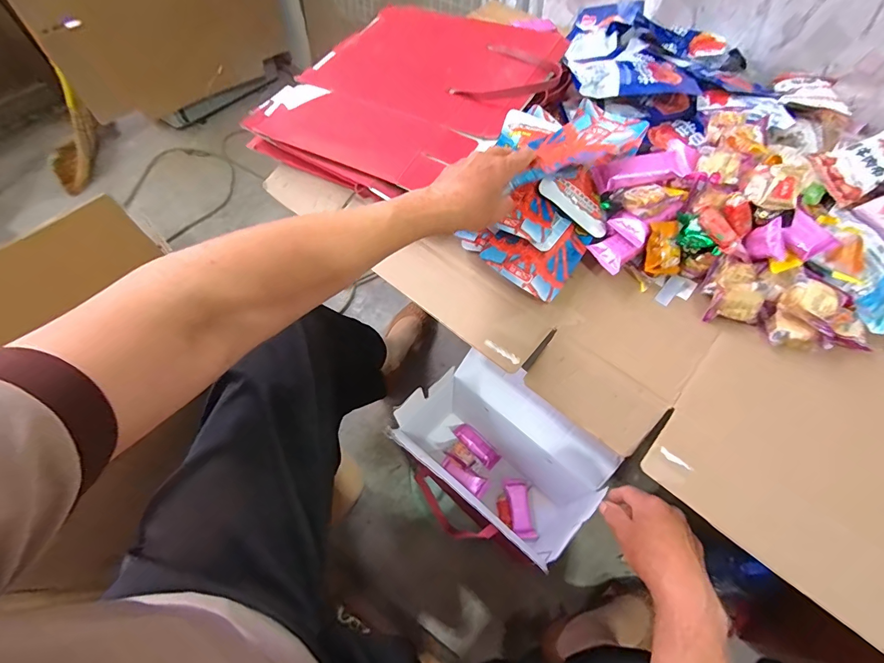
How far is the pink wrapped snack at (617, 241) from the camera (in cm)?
47.5
